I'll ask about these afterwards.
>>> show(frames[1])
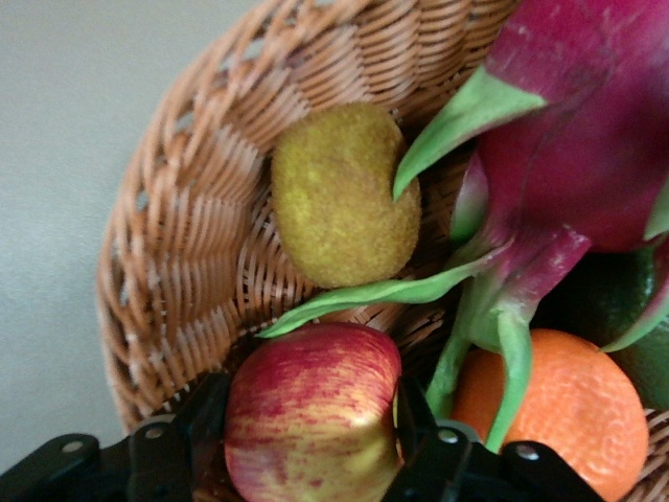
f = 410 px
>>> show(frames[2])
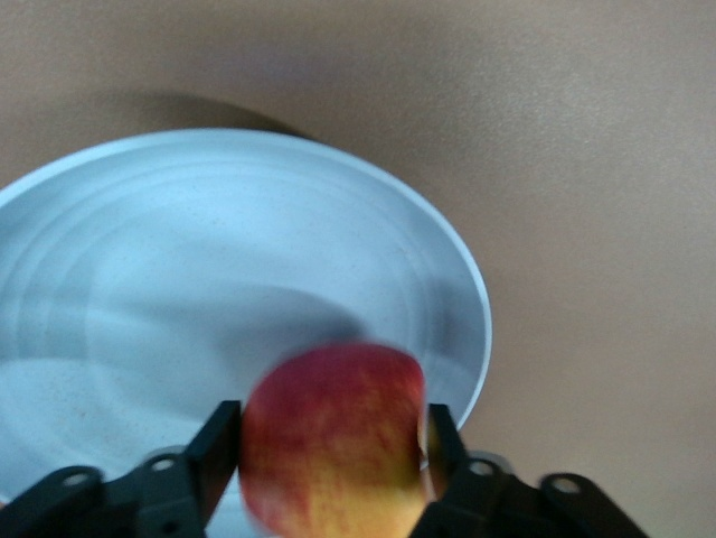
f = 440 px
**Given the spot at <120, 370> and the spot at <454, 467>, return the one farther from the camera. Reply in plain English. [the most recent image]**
Looking at the spot at <120, 370> and the spot at <454, 467>, the one further back is the spot at <120, 370>.

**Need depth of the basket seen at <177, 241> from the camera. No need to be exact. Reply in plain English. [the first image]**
The basket seen at <177, 241> has a depth from the camera of 5 inches.

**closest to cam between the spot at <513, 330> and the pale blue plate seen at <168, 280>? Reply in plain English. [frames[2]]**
Of the two, the spot at <513, 330> and the pale blue plate seen at <168, 280>, the one nearest the camera is the pale blue plate seen at <168, 280>.

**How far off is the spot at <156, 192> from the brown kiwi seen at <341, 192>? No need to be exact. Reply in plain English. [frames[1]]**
The estimated distance from the spot at <156, 192> to the brown kiwi seen at <341, 192> is 2 inches.

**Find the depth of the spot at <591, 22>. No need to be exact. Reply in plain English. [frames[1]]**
The spot at <591, 22> sits 4 inches from the camera.

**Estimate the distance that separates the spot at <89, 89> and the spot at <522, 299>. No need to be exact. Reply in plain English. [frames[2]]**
Taking depth into account, the spot at <89, 89> and the spot at <522, 299> are 7 inches apart.

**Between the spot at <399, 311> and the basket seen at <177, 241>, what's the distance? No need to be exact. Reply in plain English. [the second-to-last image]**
Taking depth into account, the spot at <399, 311> and the basket seen at <177, 241> are 4 inches apart.

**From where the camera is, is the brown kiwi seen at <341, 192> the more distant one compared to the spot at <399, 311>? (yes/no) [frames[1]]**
no

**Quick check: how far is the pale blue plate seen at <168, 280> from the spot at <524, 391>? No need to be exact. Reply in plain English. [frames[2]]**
The pale blue plate seen at <168, 280> and the spot at <524, 391> are 8 inches apart.

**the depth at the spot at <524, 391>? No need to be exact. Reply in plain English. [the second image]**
From where the picture was taken, the spot at <524, 391> is about 9 inches away.

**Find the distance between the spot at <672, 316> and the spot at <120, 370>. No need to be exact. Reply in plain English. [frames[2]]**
The real-world distance between the spot at <672, 316> and the spot at <120, 370> is approximately 11 inches.

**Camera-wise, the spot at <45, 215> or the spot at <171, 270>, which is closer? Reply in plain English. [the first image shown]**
Of the spot at <45, 215> and the spot at <171, 270>, the lower depth value goes to the spot at <171, 270>.

